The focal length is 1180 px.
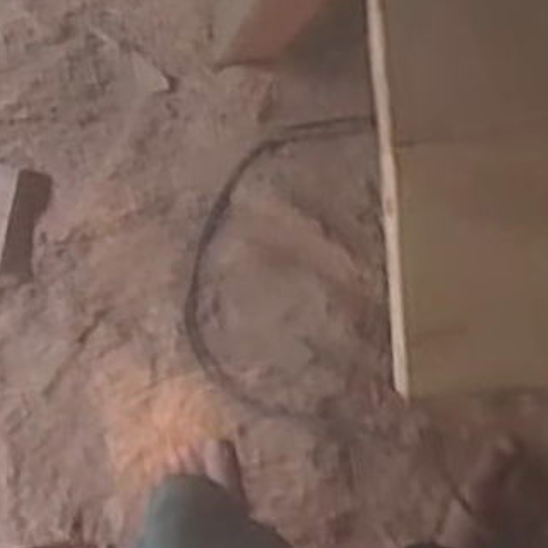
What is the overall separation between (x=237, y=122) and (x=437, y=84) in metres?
0.745

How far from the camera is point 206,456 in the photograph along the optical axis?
4.017 feet

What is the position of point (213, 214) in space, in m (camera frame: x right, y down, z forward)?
(-0.063, -0.061, 1.209)

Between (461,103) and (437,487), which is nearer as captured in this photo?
(461,103)

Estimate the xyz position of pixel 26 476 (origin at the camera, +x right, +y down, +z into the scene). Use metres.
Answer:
(-0.257, 0.211, 1.223)

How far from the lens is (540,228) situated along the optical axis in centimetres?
46.9

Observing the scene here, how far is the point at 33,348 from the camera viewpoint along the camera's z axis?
3.969ft

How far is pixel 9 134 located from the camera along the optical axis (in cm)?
116.7

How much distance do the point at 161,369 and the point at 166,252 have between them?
12.0cm

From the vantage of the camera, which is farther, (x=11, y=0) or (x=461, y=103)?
(x=11, y=0)

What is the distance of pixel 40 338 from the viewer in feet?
3.966

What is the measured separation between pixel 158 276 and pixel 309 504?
0.279m

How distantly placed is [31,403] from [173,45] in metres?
0.397

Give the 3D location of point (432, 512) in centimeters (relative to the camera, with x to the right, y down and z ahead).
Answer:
(16.3, 24.7, 125.3)

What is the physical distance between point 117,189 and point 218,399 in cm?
24.0

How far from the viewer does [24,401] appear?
3.990 ft

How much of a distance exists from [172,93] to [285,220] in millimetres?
174

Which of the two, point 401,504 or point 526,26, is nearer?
point 526,26

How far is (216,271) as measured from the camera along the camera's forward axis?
47.90 inches

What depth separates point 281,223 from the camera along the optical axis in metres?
1.214

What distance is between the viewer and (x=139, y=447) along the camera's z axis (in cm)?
122.3
